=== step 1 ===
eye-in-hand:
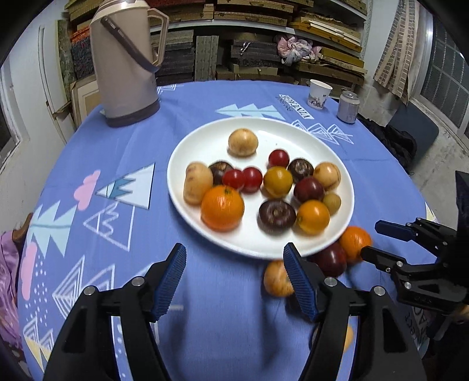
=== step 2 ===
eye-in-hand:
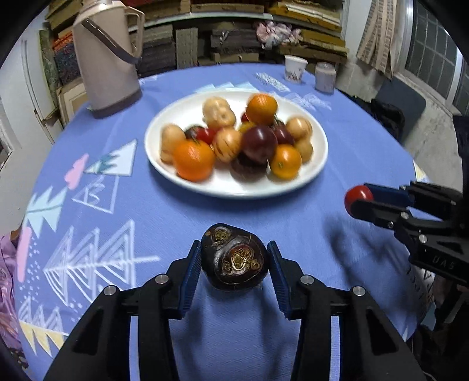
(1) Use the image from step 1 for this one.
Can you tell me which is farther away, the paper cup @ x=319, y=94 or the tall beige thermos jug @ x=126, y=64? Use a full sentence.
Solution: Of the paper cup @ x=319, y=94 and the tall beige thermos jug @ x=126, y=64, the one farther from the camera is the paper cup.
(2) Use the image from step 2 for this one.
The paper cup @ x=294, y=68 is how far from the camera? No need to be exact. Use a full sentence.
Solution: In camera coordinates, the paper cup @ x=294, y=68 has a depth of 422 mm.
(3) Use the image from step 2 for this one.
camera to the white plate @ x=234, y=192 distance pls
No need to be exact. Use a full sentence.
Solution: The z-distance from the camera to the white plate @ x=234, y=192 is 162 mm.
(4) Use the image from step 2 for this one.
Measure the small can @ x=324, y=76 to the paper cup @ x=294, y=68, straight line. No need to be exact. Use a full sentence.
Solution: The straight-line distance between the small can @ x=324, y=76 and the paper cup @ x=294, y=68 is 97 mm.
